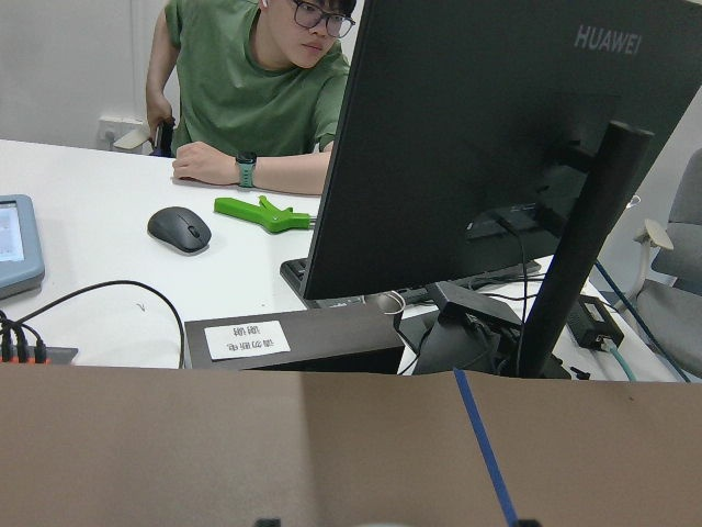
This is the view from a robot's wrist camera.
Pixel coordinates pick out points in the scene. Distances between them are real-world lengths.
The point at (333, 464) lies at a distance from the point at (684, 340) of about 53.4in.
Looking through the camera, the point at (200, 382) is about 16.5in away.
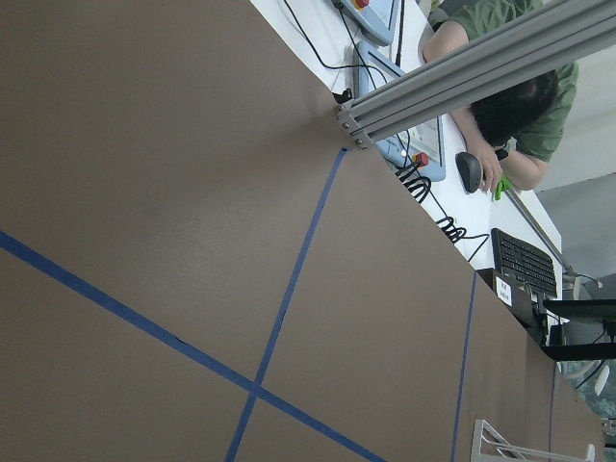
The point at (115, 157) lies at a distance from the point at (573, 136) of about 98.0in.
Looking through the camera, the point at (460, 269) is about 31.8in away.
